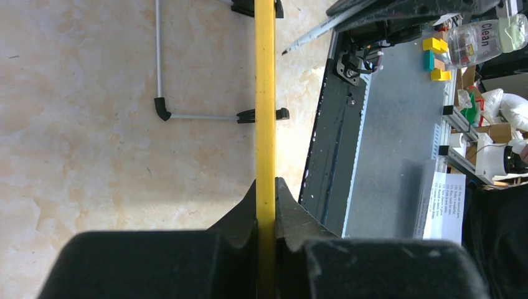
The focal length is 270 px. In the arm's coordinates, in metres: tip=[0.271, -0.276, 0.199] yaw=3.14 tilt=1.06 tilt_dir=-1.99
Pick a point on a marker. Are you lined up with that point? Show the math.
Marker: pixel (327, 25)
Where the gripper would land, going straight down: (170, 174)
Offset right in the image ≈ 0.098 m
Offset up in the image ≈ 0.139 m
Image right, in the arm's axes = (cos(yaw), sin(yaw)) = (cos(3.14), sin(3.14)) = (-1.000, 0.002)
Image up, in the arm's axes = (-sin(yaw), cos(yaw)) = (-0.002, -1.000)
Move = offset right × image right + offset up × image up = 0.098 × (-1.000, 0.002) + 0.139 × (-0.002, -1.000) = (-0.098, -0.139) m
New position = tip + move = (0.271, -0.276) + (-0.098, -0.139) = (0.173, -0.415) m
Distance to move = √((-0.098)² + (-0.139)²) = 0.170 m
Lined up (within 0.02 m)? 0.170 ≥ 0.02, so no
